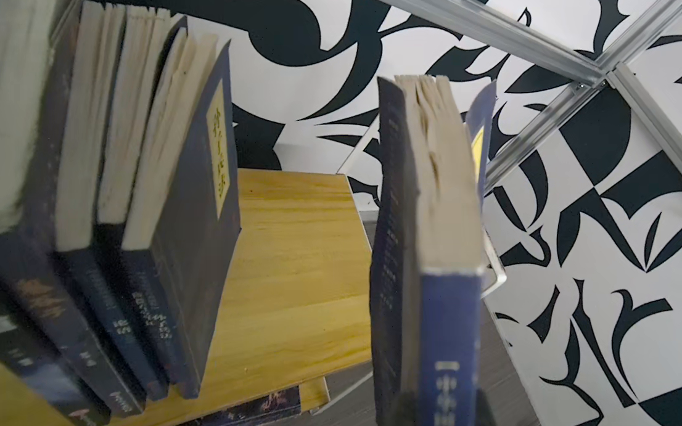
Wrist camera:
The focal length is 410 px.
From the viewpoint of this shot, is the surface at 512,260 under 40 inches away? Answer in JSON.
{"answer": true}

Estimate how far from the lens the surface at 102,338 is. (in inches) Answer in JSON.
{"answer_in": 8.4}

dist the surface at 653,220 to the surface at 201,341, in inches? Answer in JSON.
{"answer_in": 26.4}

